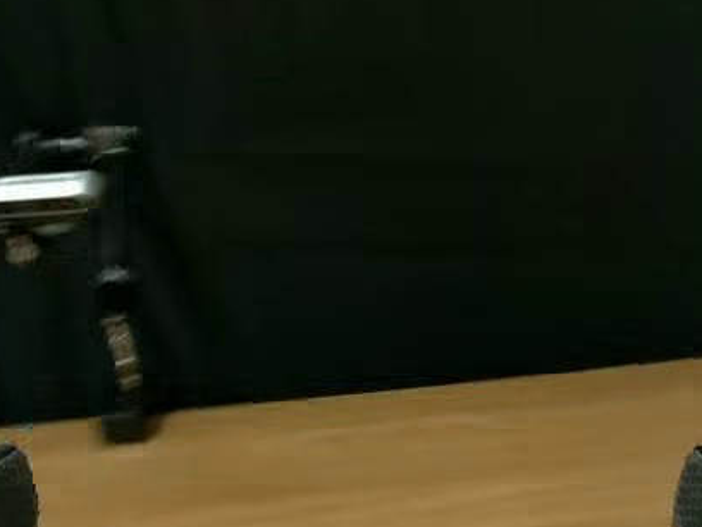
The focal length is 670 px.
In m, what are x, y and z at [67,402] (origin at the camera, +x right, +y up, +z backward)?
(-0.334, -0.164, -0.792)

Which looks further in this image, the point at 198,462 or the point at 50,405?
the point at 50,405

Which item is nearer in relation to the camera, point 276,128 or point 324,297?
point 276,128

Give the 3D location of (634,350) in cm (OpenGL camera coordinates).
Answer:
(33.0, -10.1, -77.9)

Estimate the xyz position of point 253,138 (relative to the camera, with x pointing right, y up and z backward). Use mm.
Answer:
(-99, 128, -682)

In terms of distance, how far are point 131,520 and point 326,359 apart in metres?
0.293

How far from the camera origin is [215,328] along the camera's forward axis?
0.769 meters

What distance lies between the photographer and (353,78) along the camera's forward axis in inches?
25.92

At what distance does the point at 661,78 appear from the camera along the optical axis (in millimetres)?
659

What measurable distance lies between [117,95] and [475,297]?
17.17 inches

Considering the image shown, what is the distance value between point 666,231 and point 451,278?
0.239 metres

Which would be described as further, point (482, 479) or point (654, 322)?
point (654, 322)

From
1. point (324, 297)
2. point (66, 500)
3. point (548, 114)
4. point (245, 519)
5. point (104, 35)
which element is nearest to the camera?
point (245, 519)

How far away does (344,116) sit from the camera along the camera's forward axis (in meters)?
0.675

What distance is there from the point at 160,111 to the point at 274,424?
0.331 meters

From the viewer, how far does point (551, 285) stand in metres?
0.750

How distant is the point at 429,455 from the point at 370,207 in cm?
26.4

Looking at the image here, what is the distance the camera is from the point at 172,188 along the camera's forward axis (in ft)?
2.310

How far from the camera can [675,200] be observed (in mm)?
711

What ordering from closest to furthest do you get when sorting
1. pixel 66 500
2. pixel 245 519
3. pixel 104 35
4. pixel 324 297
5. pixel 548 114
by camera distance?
pixel 245 519, pixel 66 500, pixel 104 35, pixel 548 114, pixel 324 297

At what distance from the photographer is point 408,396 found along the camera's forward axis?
68.0 cm

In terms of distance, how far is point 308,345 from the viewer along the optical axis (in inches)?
30.65

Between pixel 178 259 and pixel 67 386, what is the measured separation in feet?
0.693
